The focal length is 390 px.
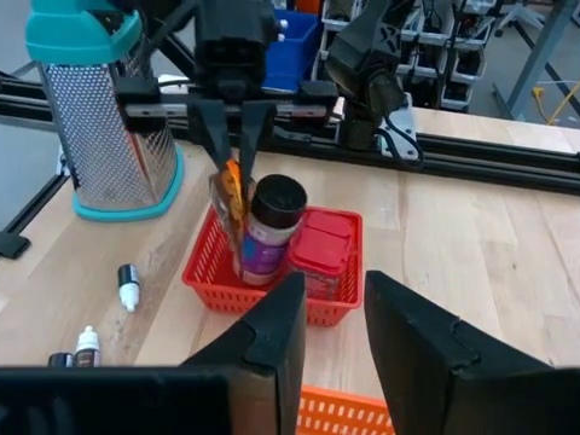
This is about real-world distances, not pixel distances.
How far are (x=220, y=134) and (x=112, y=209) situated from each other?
8.07 inches

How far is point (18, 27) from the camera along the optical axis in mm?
2777

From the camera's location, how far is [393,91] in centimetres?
46.9

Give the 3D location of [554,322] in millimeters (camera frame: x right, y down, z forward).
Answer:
(263, 104, 382)

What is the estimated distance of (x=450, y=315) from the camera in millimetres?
77

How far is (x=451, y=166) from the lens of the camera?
533 mm

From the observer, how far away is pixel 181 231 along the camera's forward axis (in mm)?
445

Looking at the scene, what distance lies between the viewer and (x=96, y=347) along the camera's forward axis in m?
0.331

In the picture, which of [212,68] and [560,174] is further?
[560,174]

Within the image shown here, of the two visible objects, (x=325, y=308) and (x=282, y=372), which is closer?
(x=282, y=372)

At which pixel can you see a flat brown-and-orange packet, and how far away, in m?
(228, 192), 0.297 m

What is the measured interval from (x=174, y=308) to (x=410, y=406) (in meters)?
0.332

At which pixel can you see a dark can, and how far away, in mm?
(268, 224), 321 mm

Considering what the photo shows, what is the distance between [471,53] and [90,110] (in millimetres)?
2044

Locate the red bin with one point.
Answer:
(214,284)

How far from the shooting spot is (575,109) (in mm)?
2593

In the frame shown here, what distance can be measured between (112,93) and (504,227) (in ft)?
1.508

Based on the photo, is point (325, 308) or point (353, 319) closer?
point (325, 308)

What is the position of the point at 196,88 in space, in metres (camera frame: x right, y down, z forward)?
(-0.077, -0.105, 0.321)

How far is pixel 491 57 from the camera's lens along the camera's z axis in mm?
3173
